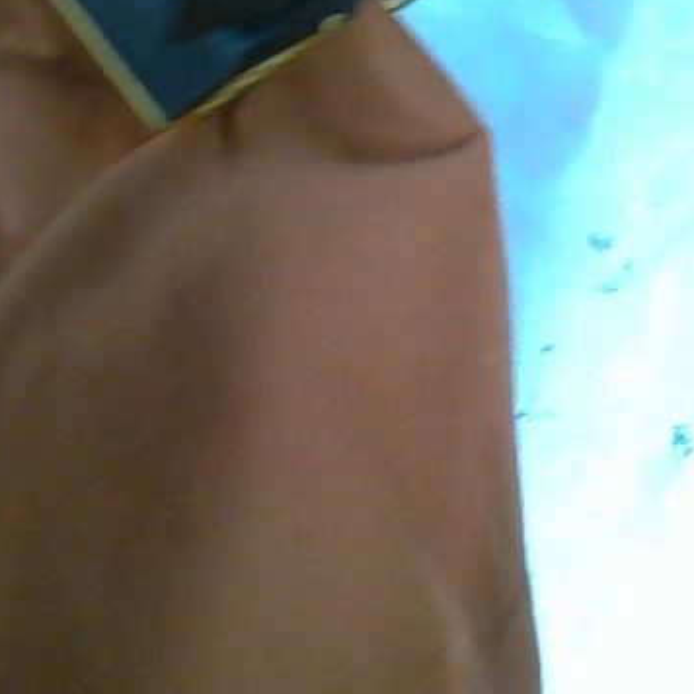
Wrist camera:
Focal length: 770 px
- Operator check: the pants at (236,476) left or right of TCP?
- Left
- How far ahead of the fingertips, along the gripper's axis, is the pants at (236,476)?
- 33 millimetres
